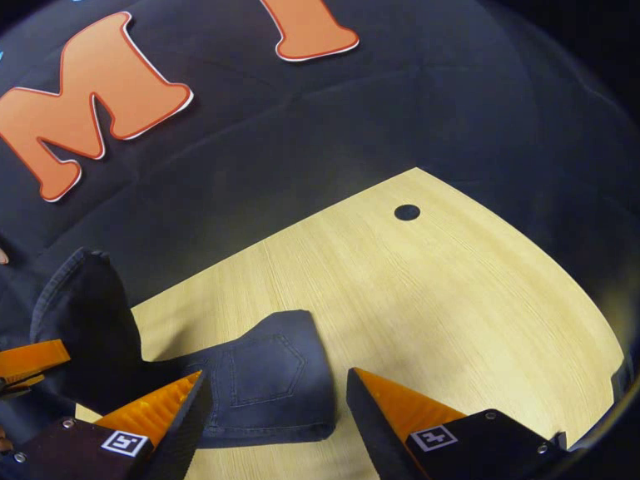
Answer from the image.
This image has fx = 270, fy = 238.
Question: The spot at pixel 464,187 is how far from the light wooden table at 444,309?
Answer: 19.6 in.

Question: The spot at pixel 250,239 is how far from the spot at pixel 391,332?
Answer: 14.7 in.

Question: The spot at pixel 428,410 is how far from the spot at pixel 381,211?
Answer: 18.7 in.

